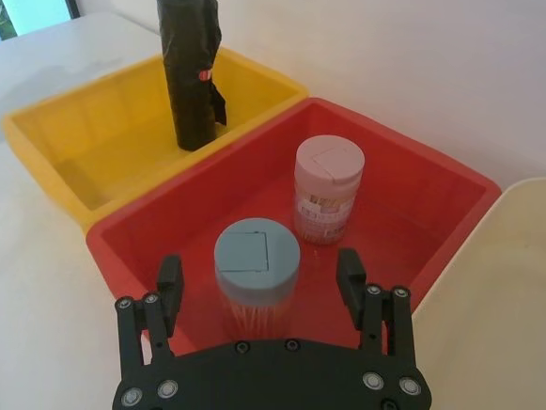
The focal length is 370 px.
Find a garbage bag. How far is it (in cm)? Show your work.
Position in the image: (191, 63)
Endpoints: (165, 68), (213, 62)
Size in pixels = sqrt((213 - 165)^2 + (68 - 62)^2) = 48 px
Physical size: about 4.4 cm
Depth = focal length * physical size / size in pixels = 370 * 4.4 / 48 = 33.9 cm
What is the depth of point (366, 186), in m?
0.339
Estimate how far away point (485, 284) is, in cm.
28.1
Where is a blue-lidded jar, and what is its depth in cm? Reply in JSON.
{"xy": [257, 254], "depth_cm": 20.7}
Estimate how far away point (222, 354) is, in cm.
11.2
